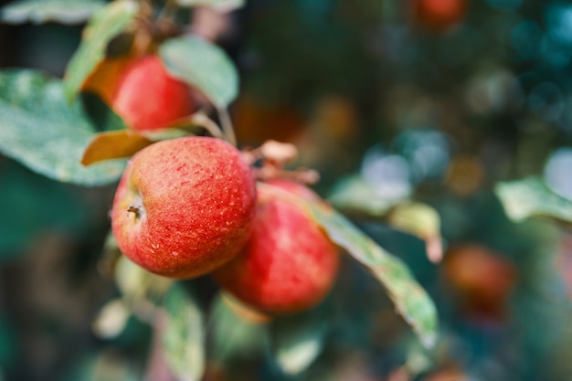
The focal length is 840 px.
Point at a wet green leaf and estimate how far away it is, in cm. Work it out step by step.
Location: (376, 265)
Edge pixels: (261, 183), (437, 327)
Size in pixels = √((437 − 261)² + (327 − 183)²) = 227 px
Real size ≈ 9.4 cm
Depth = focal length × real size / size in pixels = 840 × 9.4 / 227 = 34.8 cm
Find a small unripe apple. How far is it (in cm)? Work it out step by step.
Location: (185, 206)
Edge pixels: (126, 254), (241, 159)
Size in pixels = √((241 − 126)² + (254 − 159)²) = 149 px
Real size ≈ 5.5 cm
Depth = focal length × real size / size in pixels = 840 × 5.5 / 149 = 31.0 cm
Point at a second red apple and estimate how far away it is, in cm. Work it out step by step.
Location: (282, 256)
Edge pixels: (270, 313), (297, 184)
Size in pixels = √((297 − 270)² + (313 − 184)²) = 132 px
Real size ≈ 5.9 cm
Depth = focal length × real size / size in pixels = 840 × 5.9 / 132 = 37.5 cm
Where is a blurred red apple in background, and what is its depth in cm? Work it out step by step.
Location: (479, 280)
Edge pixels: (456, 246), (503, 315)
Size in pixels = √((503 − 456)² + (315 − 246)²) = 83 px
Real size ≈ 6.4 cm
Depth = focal length × real size / size in pixels = 840 × 6.4 / 83 = 64.8 cm
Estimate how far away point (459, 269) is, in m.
0.633
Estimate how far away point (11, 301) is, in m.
0.723
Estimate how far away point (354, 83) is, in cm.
70.6
